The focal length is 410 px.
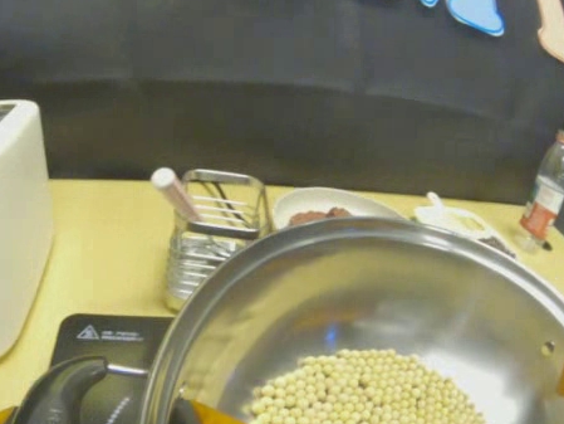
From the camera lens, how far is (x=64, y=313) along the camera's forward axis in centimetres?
28.8

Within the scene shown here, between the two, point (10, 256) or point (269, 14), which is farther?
point (269, 14)

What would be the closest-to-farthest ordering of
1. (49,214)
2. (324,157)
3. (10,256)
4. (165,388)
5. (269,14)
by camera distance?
(165,388) → (10,256) → (49,214) → (269,14) → (324,157)

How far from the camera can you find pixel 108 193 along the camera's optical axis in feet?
1.609

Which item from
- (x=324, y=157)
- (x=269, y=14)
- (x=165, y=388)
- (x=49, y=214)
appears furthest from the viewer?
(x=324, y=157)

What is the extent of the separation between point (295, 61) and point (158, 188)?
1.184 feet

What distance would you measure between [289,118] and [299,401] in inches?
17.51

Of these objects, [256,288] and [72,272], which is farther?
[72,272]

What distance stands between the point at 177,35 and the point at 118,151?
197 millimetres

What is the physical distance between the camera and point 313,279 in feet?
0.763

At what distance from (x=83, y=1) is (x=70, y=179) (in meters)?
0.282

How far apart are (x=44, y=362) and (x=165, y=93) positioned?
1.303 ft

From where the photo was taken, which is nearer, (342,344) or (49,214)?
(342,344)

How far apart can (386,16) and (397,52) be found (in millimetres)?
62

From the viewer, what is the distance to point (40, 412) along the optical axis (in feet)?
0.282

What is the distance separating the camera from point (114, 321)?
0.782ft

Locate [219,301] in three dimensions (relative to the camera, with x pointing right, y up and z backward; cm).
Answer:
(-2.6, -4.3, -16.9)

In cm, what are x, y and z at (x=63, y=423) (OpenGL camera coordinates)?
(-5.5, -6.9, -8.6)

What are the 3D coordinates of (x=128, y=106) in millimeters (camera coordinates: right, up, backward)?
(-189, 160, -481)

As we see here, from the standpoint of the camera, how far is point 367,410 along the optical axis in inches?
8.19

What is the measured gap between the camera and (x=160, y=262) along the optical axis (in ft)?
1.266

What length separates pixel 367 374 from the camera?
0.766ft

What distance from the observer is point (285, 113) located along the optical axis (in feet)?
1.832
